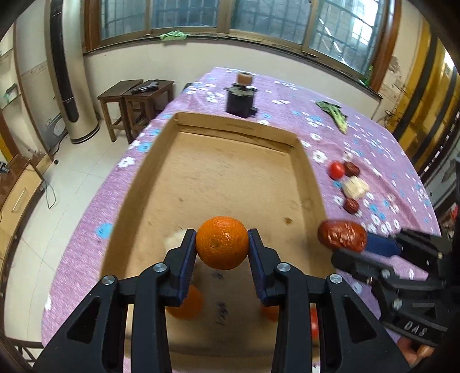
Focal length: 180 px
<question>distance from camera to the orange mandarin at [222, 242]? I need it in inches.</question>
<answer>4.1 inches, roughly.</answer>
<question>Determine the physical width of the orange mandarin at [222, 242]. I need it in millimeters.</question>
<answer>Close to 34 millimeters.</answer>
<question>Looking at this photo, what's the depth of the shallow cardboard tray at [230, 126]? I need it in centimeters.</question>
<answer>26.4 centimeters from the camera.</answer>
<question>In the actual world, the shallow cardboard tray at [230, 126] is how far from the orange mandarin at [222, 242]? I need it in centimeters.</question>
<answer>Just about 20.6 centimeters.</answer>
